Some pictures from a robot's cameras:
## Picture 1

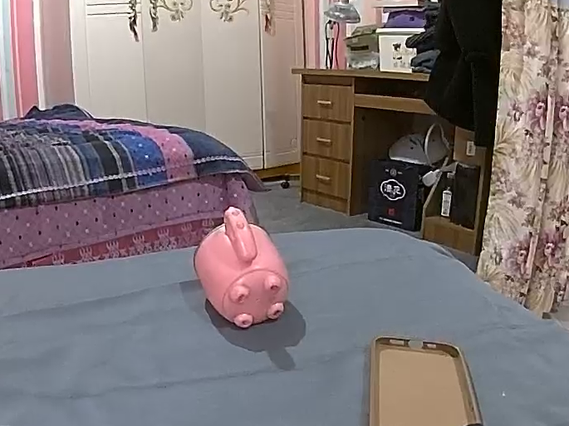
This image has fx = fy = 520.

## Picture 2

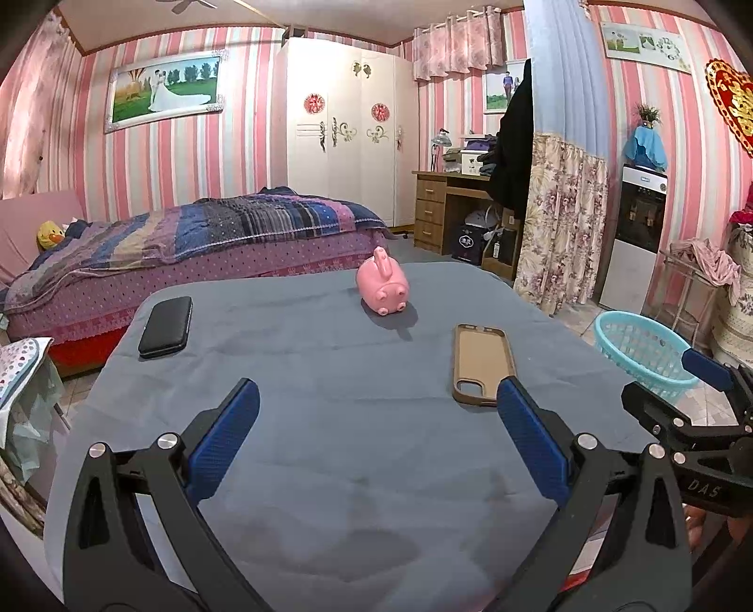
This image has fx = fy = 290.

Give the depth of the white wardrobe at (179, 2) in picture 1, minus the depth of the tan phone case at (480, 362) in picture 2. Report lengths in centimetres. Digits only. 224
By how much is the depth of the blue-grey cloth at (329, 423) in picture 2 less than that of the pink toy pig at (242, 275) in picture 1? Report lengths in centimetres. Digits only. 17
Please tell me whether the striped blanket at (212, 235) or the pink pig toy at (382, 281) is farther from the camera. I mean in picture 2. striped blanket
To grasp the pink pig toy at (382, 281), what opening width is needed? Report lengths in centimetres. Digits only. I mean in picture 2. 7
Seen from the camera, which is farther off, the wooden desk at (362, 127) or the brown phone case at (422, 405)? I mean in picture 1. wooden desk
